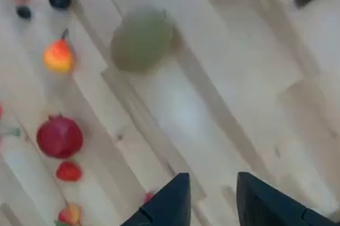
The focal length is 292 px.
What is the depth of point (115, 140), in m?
0.335
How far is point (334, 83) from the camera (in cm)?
29.7
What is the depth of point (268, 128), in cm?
31.1
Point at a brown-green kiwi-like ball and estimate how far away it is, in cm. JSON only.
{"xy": [142, 39], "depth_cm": 27.3}
